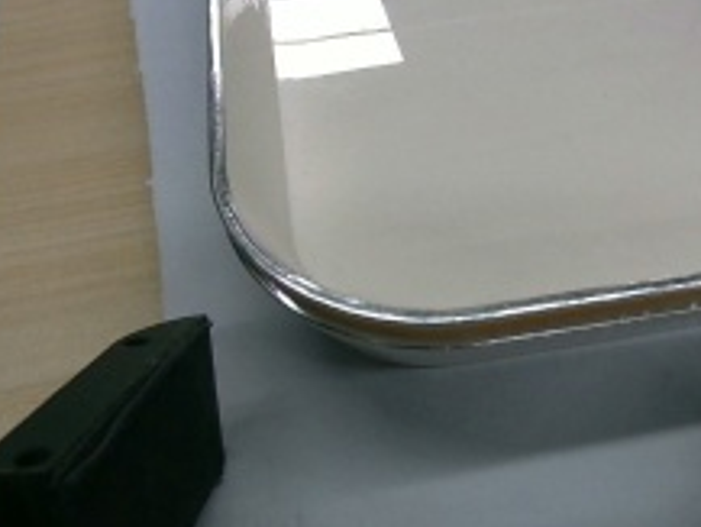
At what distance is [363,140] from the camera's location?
0.427ft

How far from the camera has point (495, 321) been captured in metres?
0.083

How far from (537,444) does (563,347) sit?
0.015m

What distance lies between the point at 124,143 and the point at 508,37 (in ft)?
0.293

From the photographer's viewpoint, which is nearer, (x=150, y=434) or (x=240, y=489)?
(x=150, y=434)

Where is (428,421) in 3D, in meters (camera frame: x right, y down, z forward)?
(0.012, 0.023, 0.102)

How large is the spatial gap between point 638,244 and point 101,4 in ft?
0.522

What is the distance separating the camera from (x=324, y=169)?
126 millimetres

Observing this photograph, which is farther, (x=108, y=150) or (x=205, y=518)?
(x=108, y=150)

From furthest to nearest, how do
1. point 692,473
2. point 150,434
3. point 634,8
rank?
point 634,8, point 692,473, point 150,434

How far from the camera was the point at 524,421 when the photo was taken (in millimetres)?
101

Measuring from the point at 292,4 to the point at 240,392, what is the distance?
8.9 centimetres

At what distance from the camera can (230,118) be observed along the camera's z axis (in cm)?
11.1

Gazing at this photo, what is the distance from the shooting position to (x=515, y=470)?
96 millimetres

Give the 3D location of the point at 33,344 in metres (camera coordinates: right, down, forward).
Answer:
(-0.058, 0.015, 0.138)

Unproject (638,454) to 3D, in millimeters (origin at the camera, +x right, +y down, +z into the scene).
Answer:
(42, 28, 96)

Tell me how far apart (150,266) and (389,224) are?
2.15 inches

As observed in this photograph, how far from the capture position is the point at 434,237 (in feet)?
0.382

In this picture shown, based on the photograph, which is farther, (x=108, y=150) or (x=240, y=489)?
(x=108, y=150)

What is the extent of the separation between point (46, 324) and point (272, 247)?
5.8 centimetres

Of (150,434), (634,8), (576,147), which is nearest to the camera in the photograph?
(150,434)

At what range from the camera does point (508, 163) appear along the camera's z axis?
12.5 cm

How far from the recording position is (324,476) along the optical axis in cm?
9.9
